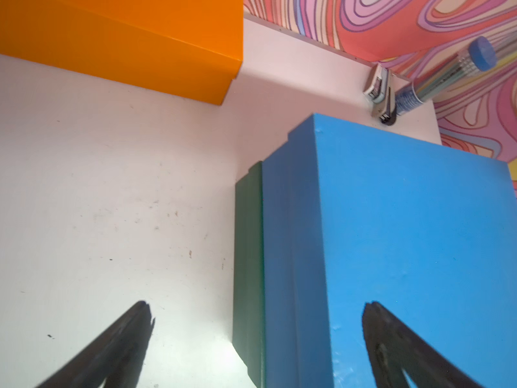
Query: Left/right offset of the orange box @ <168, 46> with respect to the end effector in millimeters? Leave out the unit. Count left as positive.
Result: 112
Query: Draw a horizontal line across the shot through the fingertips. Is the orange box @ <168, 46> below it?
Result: no
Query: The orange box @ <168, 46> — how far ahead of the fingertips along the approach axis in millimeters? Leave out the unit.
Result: 274
